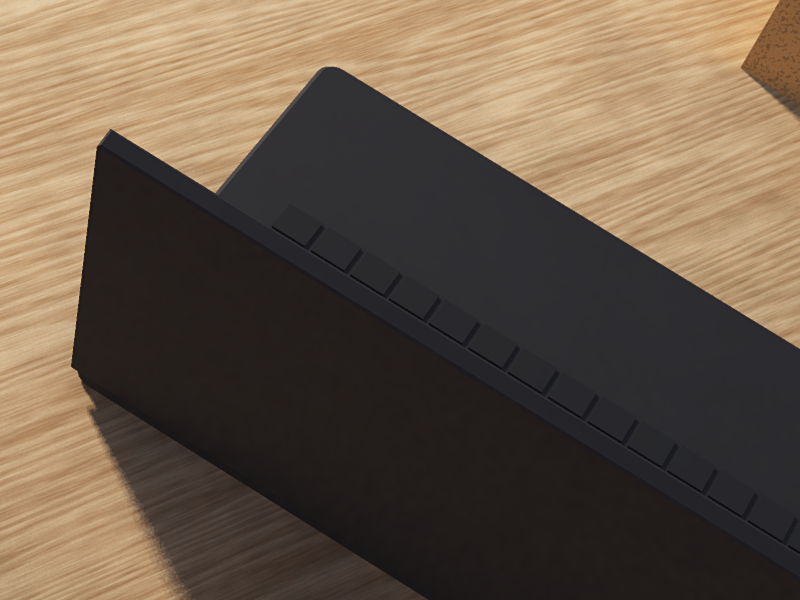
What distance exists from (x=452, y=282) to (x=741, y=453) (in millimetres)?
139

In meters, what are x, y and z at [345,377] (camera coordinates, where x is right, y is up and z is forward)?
(-0.018, -0.026, 0.957)

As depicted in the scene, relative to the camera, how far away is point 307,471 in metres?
1.05

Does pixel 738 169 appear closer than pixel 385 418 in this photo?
No

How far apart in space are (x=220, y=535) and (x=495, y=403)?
0.661 feet

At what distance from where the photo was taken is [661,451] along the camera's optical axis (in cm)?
115.3

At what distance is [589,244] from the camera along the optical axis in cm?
121.5

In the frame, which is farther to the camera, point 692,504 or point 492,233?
point 492,233

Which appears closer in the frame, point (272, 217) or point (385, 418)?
point (385, 418)

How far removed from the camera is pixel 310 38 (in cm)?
125.8

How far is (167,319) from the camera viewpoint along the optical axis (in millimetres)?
1001

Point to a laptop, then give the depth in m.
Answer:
(419, 402), 0.940 m

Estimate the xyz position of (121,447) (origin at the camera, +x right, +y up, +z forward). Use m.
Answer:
(-0.107, -0.057, 1.086)

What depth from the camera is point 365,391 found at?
3.141ft

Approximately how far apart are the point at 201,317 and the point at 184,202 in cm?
7.9

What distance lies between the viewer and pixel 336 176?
1194 millimetres

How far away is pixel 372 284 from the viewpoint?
1.16 meters

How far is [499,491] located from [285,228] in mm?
236
